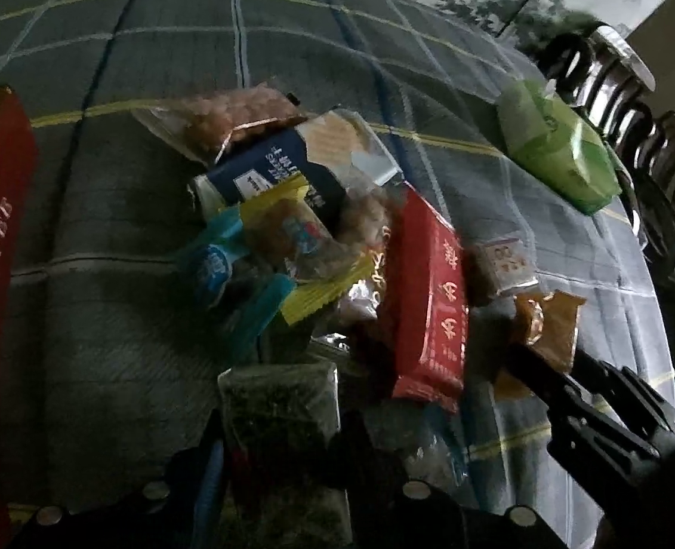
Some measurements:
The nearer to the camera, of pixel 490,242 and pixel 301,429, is pixel 301,429.
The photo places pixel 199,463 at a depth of 8.1 centimeters.
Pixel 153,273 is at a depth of 15.1 centimeters.
